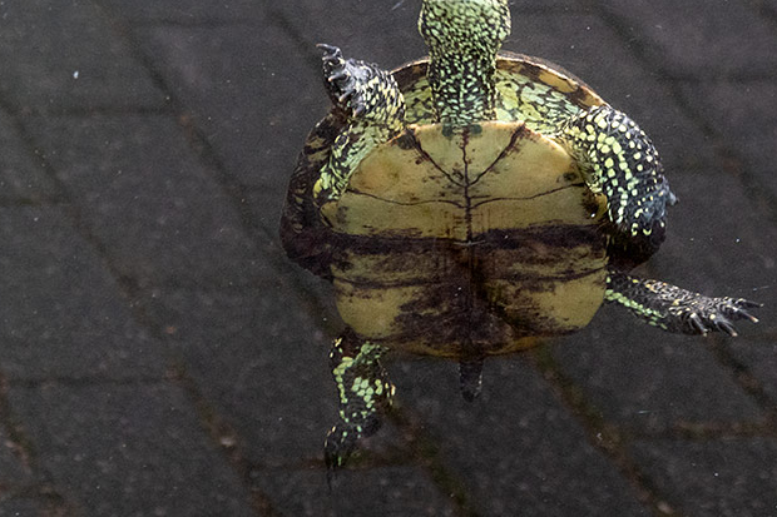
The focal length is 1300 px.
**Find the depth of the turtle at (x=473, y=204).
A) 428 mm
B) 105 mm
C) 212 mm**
A

